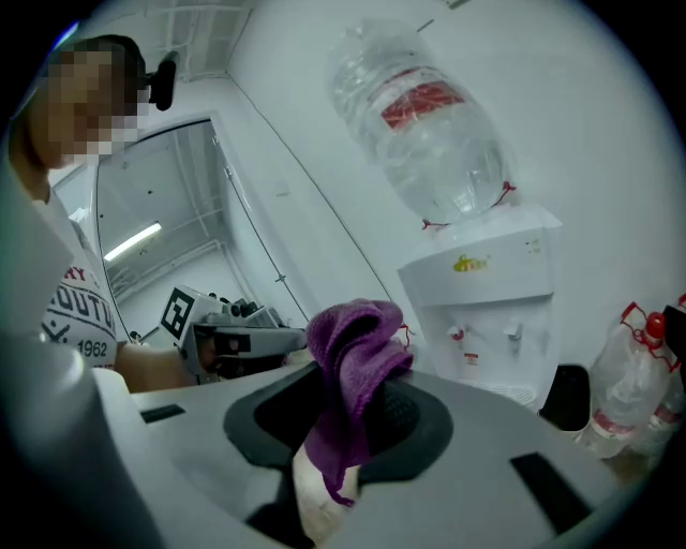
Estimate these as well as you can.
Length of the straight line joining the spot at (359, 222) and the cloth @ (353, 370) in millimeters?
about 652 mm
Length of the straight line joining the spot at (233, 257) and the spot at (227, 331) in millimeters?
about 4350 mm
Length of the straight line joining the spot at (306, 186) and the spot at (464, 251) in millimeters?
about 804 mm
Length of the straight line joining the spot at (300, 250) and the spot at (256, 337) in millimeters?
about 779 mm
When you look at this picture and think about how far things are from the camera, which would you say is nearer, the cloth @ (353, 370) or the spot at (464, 251)?
the cloth @ (353, 370)
Order the spot at (256, 337) and the spot at (233, 257) by distance to the camera: which is closest?
the spot at (256, 337)
